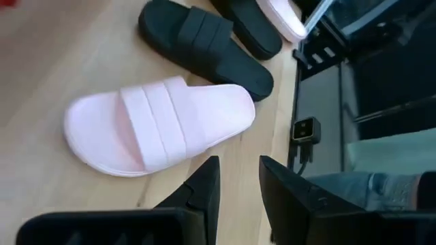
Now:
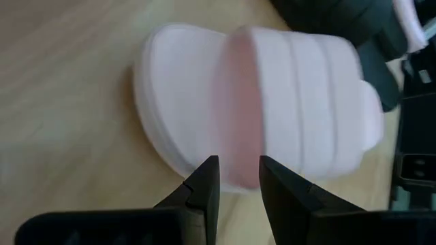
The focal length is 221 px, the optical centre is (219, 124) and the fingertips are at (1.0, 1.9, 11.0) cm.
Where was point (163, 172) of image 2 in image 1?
[103, 178]
